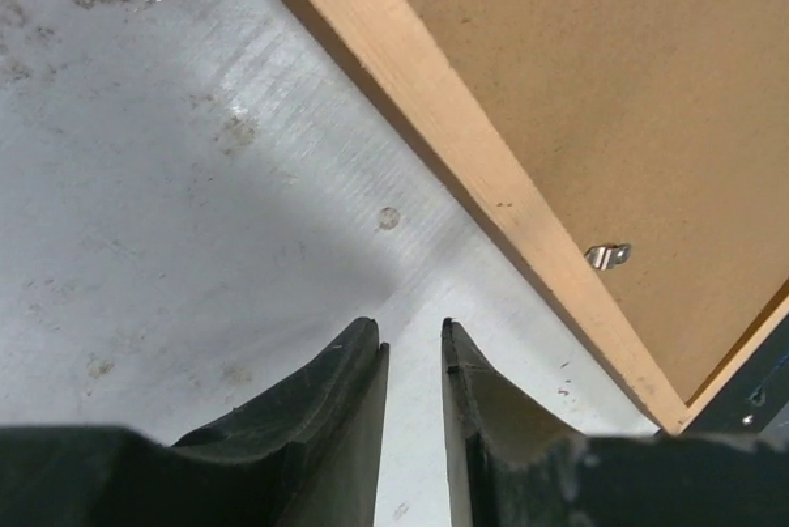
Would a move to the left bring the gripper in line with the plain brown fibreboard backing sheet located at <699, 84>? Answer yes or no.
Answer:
No.
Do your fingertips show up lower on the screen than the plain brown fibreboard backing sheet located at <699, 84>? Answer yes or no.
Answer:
Yes.
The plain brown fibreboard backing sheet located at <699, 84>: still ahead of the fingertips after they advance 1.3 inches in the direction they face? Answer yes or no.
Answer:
Yes.
